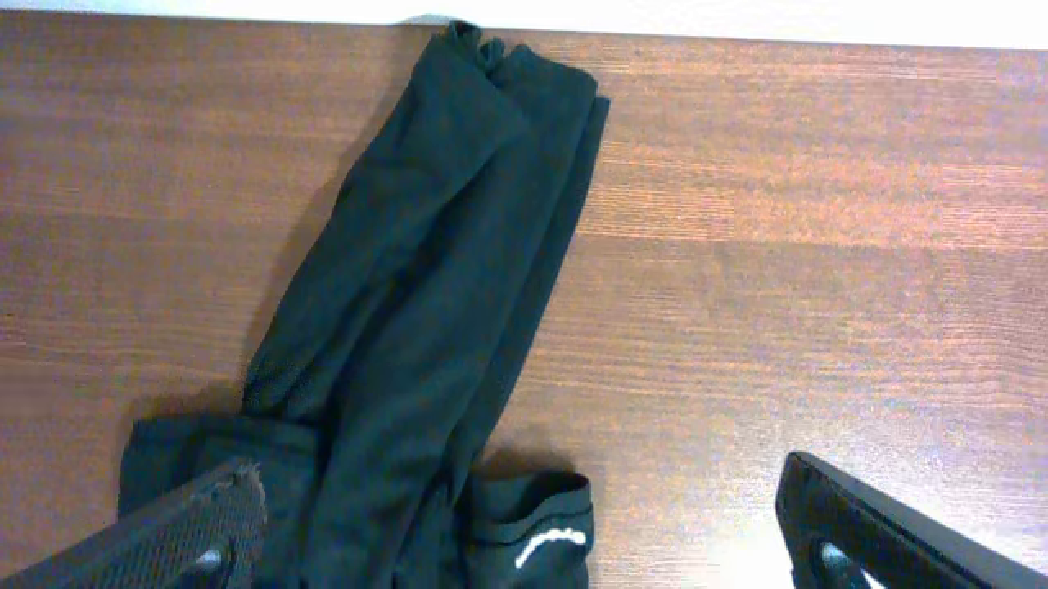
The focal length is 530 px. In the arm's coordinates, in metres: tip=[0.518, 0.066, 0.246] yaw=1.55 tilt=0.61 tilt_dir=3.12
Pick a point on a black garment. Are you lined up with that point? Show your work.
Black garment: at (442, 280)
Going straight down, the gripper lands at: (522, 406)
Error right in the picture ≈ -0.051 m
Error up in the picture ≈ 0.078 m
Picture right, in the arm's axes = (cos(yaw), sin(yaw)) = (cos(1.55), sin(1.55)) = (0.021, 1.000)
Picture up, in the arm's axes = (-sin(yaw), cos(yaw)) = (-1.000, 0.021)
Move = error right × picture right + error up × picture up = -0.051 × (0.021, 1.000) + 0.078 × (-1.000, 0.021) = (-0.079, -0.049) m
Goal = tip + move = (0.518, 0.066) + (-0.079, -0.049) = (0.439, 0.017) m
Distance to move = √((-0.079)² + (-0.049)²) = 0.093 m
Lined up (within 0.02 m)? 0.093 ≥ 0.02, so no
